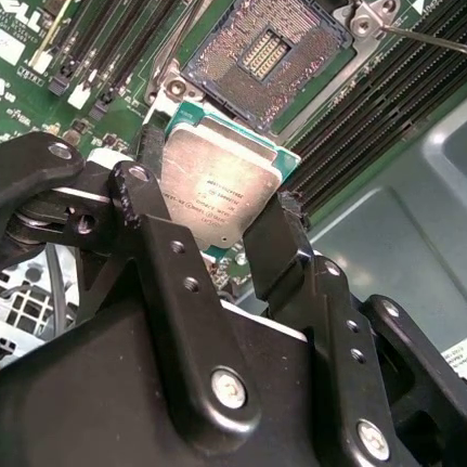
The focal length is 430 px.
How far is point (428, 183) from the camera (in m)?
0.200
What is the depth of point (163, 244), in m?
0.087
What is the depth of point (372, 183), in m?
0.229
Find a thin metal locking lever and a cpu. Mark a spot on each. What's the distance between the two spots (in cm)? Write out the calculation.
Thin metal locking lever: at (456, 44), depth ~ 15.8 cm
Cpu: at (219, 191), depth ~ 14.7 cm
Difference in the image plane ~ 10.5 cm
Depth difference = 15.8 - 14.7 = 1.1 cm
Total distance = sqrt(difference in the image plane**2 + depth difference**2) = sqrt(10.5**2 + 1.1**2) = 10.6 cm
